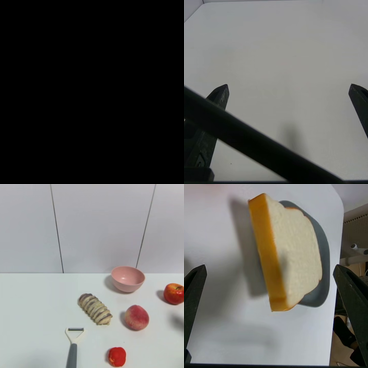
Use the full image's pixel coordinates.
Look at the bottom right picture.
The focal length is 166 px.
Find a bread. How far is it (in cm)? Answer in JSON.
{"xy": [294, 255], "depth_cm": 17.7}
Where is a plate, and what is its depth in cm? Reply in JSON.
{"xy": [324, 260], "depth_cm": 26.8}
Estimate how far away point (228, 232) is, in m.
0.186
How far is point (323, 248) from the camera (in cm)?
27.5
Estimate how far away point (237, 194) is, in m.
0.203
